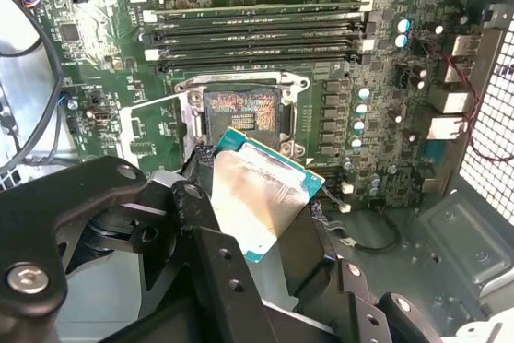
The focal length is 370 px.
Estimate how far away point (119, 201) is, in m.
0.096
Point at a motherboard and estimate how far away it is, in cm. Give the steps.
Pixel: (338, 83)
Edges: (66, 104), (466, 104)
Apparent span = 466 - 66 = 400 px
Physical span: about 29.8 cm
Depth = focal length * physical span / apparent span = 370 * 29.8 / 400 = 27.6 cm
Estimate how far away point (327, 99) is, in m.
0.277
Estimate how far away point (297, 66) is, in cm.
26.9
